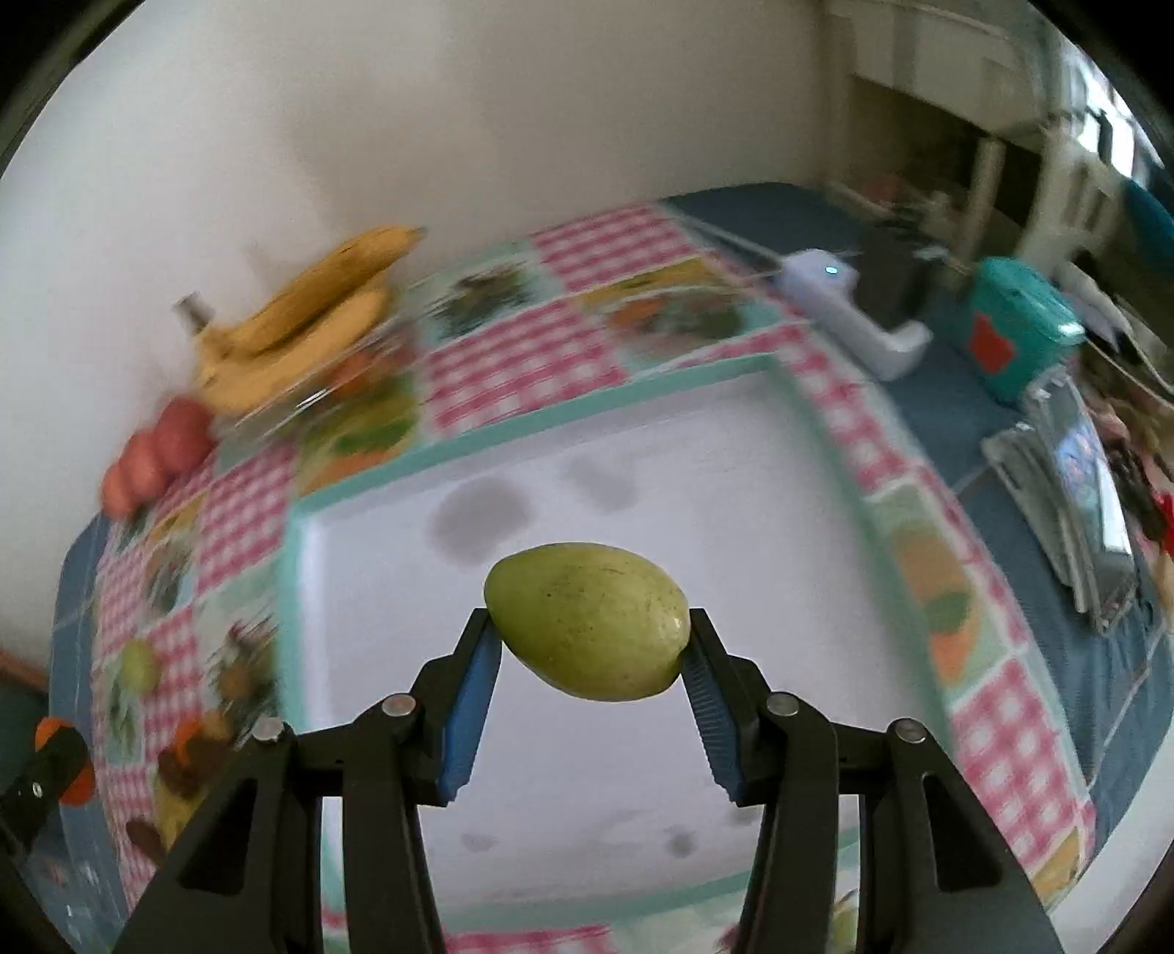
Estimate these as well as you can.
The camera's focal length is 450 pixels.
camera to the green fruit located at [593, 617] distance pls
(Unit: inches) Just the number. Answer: 3.4
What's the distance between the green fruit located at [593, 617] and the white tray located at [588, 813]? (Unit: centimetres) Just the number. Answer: 13.2
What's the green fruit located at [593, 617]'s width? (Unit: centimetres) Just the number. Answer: 4.3
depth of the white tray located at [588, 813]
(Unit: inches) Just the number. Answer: 6.3
